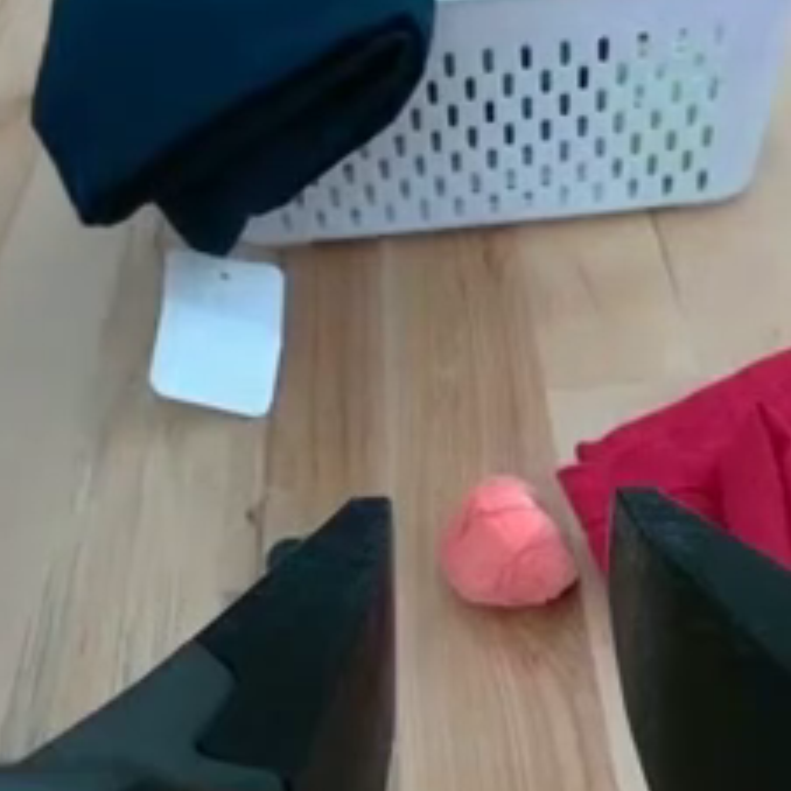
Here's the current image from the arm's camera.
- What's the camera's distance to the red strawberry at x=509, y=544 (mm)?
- 256 millimetres
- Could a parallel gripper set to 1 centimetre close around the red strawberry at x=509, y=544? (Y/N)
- N
